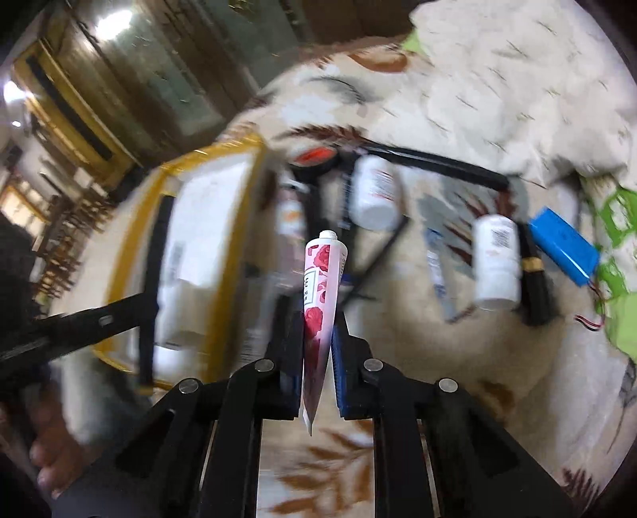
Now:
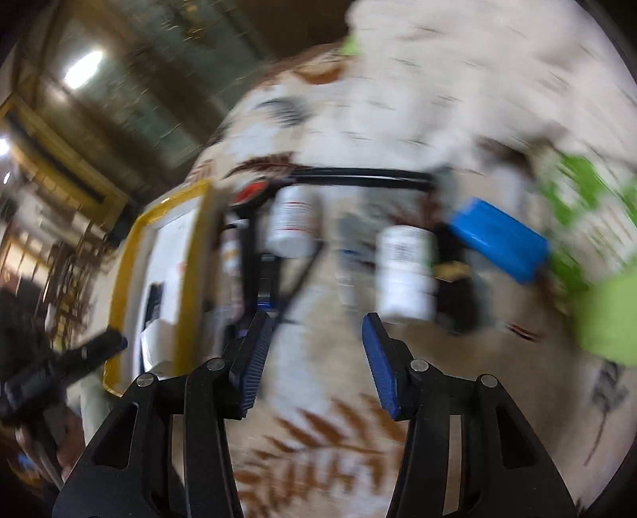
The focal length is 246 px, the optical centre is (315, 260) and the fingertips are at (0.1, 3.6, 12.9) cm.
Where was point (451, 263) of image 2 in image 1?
[532, 258]
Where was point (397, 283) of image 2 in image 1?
[498, 268]
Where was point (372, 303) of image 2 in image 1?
[459, 287]
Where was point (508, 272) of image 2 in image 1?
[568, 275]
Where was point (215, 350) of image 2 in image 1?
[261, 323]
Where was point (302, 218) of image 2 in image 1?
[391, 189]
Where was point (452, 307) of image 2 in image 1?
[531, 300]
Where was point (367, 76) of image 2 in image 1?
[443, 74]
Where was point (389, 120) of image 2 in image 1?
[473, 119]
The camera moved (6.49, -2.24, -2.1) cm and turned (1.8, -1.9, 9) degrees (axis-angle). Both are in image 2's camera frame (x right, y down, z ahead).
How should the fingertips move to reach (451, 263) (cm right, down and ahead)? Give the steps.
In image 1: (532, 258)
Lens distortion: too large to triangulate
Depth ≈ 13.3 cm
Right of the camera ≈ 8.2 cm
Down from the camera ≈ 0.2 cm
From the fingertips = (right, down, depth) - fingertips = (8.2, 0.2, 13.3) - (0.1, 3.6, 12.9) = (8.1, -3.4, 0.4) cm
Would closing now pinch that exact spot? no
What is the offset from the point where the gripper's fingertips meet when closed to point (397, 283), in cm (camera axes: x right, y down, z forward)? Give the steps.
In image 1: (498, 268)
Lens distortion: too large to triangulate
Depth ≈ 13.2 cm
Right of the camera ≈ 4.6 cm
Down from the camera ≈ 1.3 cm
From the fingertips = (right, down, depth) - fingertips = (4.6, 1.3, 13.2) - (0.1, 3.6, 12.9) = (4.5, -2.3, 0.3) cm
Would closing now pinch that exact spot? no
